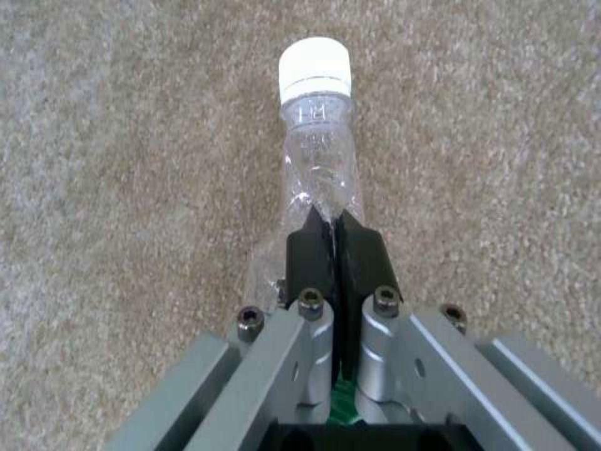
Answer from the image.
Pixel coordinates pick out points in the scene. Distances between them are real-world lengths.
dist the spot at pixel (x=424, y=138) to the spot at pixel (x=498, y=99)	56 millimeters
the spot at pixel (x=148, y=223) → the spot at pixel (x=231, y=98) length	89 millimeters
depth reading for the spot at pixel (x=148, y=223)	213 millimeters
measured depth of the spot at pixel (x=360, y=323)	98 millimeters
